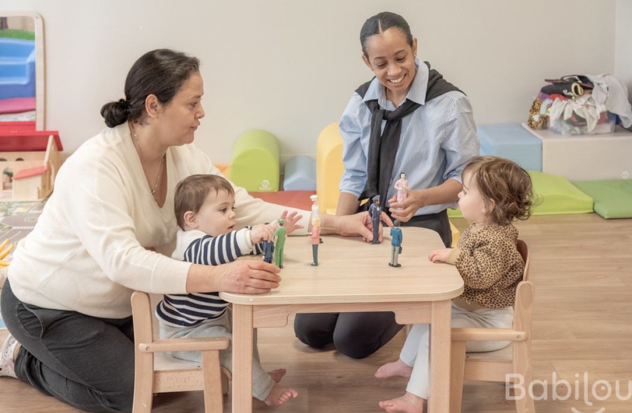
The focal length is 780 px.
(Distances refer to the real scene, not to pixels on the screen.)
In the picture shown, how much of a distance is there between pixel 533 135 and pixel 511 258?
2.79m

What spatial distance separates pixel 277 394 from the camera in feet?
8.00

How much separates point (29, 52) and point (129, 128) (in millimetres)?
3012

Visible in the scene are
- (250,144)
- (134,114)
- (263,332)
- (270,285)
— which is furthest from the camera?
(250,144)

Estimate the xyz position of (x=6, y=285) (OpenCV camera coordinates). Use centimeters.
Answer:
(-103, 26, 261)

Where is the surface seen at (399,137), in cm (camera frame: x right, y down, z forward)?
(30, -25, 281)

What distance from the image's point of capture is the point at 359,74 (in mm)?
5039

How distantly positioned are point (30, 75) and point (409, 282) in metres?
3.80

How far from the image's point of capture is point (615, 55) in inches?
200

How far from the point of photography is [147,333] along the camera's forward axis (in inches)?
86.0

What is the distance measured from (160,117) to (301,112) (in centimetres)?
281

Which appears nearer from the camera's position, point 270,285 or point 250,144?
point 270,285

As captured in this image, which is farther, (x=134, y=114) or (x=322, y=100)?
(x=322, y=100)

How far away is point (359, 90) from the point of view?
9.70 feet

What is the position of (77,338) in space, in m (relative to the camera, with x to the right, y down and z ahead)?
(-0.74, 0.41, 2.44)

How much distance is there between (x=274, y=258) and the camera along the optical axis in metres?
2.19

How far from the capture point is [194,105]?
2.38 meters

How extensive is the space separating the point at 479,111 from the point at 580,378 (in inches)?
107

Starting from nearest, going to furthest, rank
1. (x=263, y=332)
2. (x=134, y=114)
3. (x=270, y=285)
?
(x=270, y=285) < (x=134, y=114) < (x=263, y=332)

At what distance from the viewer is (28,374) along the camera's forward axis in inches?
104

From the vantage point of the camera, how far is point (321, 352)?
9.68ft

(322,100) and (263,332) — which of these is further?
(322,100)

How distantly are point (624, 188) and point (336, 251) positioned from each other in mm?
2905
